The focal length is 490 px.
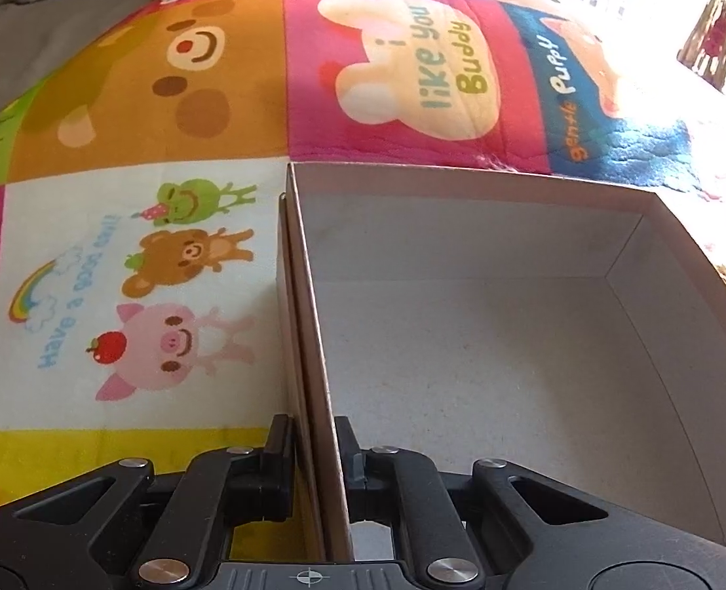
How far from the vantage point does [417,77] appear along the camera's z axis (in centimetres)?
33.5

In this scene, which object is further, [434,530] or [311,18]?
[311,18]

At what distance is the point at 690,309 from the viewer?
0.195 metres

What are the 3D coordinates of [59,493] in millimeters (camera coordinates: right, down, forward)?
(-53, 35, 70)

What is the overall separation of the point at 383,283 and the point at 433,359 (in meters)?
0.043

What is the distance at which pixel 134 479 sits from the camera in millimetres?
78

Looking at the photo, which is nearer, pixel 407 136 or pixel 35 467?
pixel 35 467

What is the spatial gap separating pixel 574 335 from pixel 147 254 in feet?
0.716

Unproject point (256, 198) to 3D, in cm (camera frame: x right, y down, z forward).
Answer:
(-6.1, -5.7, 27.7)

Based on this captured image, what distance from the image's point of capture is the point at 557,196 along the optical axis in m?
0.212

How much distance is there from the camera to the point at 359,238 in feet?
0.670

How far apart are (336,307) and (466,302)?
59 mm

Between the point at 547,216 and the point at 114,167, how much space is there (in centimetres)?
25.6

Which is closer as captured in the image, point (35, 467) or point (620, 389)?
point (35, 467)

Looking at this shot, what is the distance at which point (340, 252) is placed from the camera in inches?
8.16

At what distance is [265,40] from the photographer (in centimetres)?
31.5

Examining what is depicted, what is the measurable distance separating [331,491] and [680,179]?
45.2 centimetres

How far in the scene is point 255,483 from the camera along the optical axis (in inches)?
3.72

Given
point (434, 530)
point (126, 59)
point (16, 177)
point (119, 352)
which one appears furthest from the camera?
point (126, 59)

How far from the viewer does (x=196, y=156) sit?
29.3 cm

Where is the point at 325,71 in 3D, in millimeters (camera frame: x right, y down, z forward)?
(-23, -157, 320)

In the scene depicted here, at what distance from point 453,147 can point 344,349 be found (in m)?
0.206

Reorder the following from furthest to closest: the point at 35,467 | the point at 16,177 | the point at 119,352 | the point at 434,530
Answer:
the point at 16,177 → the point at 119,352 → the point at 35,467 → the point at 434,530
